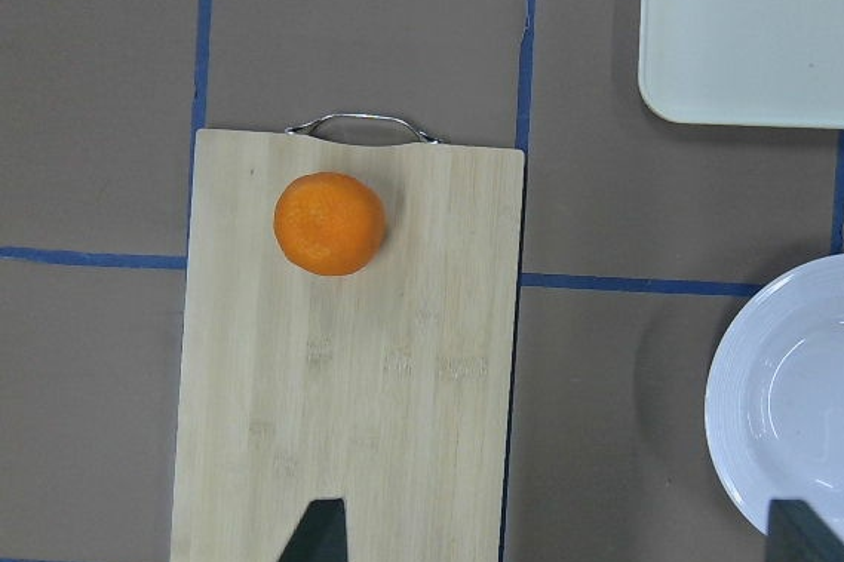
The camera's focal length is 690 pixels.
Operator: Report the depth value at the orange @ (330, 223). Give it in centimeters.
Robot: around 44.2 cm
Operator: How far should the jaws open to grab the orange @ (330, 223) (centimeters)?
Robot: around 7.4 cm
